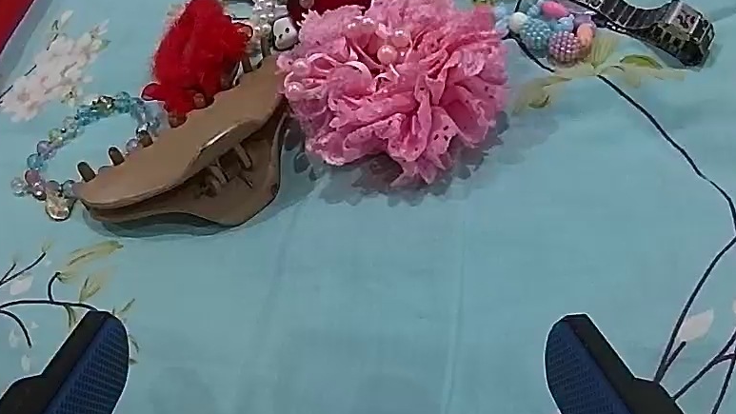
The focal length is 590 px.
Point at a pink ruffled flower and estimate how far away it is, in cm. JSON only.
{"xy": [403, 78], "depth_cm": 20.6}
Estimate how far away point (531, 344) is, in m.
0.162
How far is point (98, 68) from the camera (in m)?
0.303
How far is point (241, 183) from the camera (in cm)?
23.7
